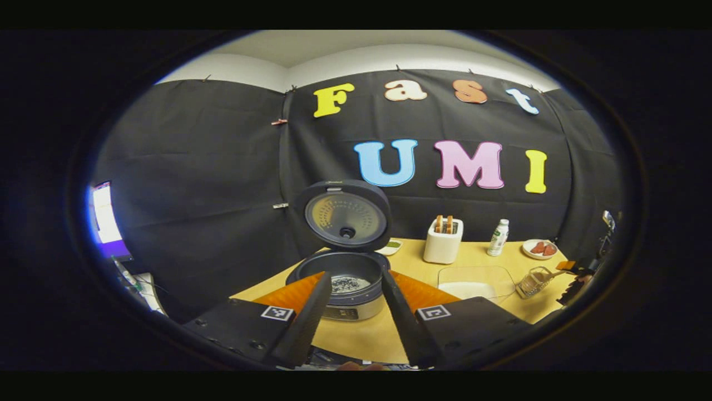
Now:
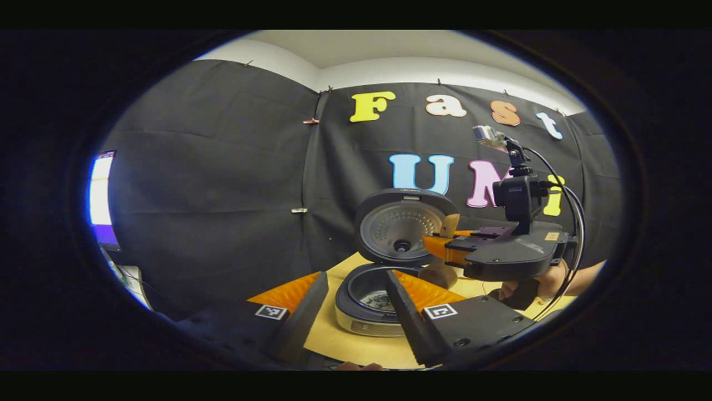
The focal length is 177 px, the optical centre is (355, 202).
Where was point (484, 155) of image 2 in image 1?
[449, 134]
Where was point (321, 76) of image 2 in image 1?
[288, 75]
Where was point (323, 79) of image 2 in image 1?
[289, 79]
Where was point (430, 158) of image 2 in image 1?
[393, 143]
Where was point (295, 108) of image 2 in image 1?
[261, 112]
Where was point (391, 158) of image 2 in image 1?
[356, 147]
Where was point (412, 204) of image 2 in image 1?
[337, 194]
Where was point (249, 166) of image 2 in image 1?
[228, 173]
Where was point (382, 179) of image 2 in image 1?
[350, 168]
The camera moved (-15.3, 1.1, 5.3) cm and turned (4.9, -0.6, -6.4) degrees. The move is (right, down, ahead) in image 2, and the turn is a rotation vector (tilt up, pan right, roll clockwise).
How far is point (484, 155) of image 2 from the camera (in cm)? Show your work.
Same point in image 1: (449, 134)
Lens distortion: too large to triangulate
Depth: about 71.5 cm
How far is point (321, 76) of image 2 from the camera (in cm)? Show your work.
Same point in image 1: (288, 75)
Lens distortion: too large to triangulate
Depth: about 113.5 cm
